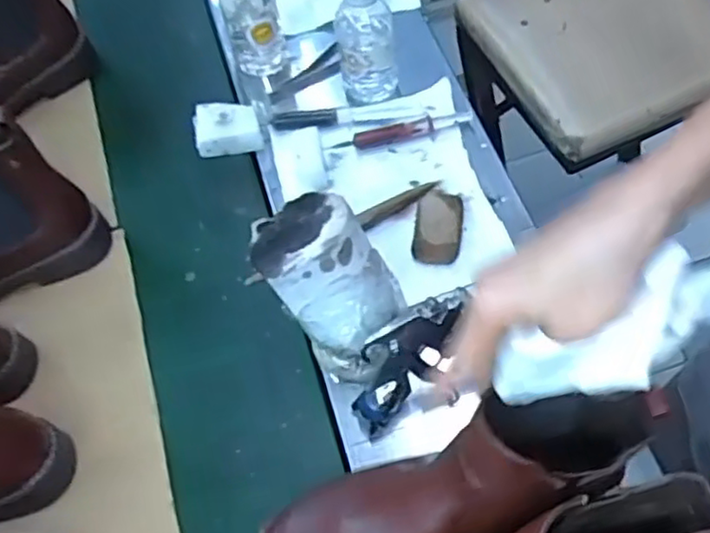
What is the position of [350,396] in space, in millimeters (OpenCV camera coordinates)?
(-2, 107, 560)

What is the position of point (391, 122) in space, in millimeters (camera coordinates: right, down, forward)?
(39, -147, 706)

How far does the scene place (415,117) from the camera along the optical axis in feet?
2.320

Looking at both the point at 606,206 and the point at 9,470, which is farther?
the point at 9,470

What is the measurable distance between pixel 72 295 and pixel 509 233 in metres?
0.429

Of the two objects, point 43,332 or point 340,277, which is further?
point 43,332

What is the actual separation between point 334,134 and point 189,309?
226mm

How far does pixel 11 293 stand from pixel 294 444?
1.055 ft

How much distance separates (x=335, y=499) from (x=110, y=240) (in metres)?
0.387

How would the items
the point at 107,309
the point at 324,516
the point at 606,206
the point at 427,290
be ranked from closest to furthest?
1. the point at 606,206
2. the point at 324,516
3. the point at 427,290
4. the point at 107,309

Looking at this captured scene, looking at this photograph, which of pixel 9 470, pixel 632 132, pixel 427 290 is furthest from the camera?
pixel 632 132

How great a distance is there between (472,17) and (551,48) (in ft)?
0.356

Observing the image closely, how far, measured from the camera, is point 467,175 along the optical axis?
677 mm

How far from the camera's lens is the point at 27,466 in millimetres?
543

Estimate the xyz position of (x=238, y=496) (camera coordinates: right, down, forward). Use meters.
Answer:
(-0.095, 0.191, 0.573)

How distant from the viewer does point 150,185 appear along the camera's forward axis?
2.439 feet

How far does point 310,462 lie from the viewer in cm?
58.1

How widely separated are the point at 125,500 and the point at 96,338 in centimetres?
16.1

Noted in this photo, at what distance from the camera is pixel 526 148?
164.9 cm

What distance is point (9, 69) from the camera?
0.800 m

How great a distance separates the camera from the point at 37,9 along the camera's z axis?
774 millimetres

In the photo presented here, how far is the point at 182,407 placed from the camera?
0.618 metres

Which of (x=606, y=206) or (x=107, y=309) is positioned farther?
(x=107, y=309)
